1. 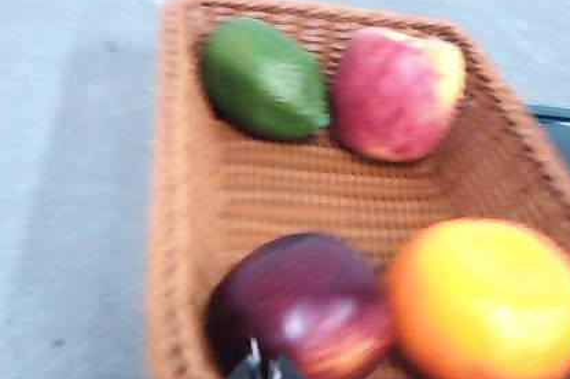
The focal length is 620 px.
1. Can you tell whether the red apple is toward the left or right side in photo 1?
right
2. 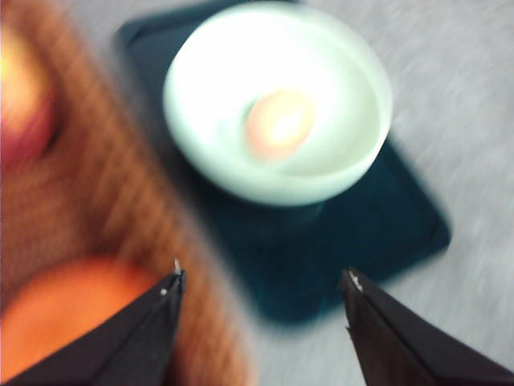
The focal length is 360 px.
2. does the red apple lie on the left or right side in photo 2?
left
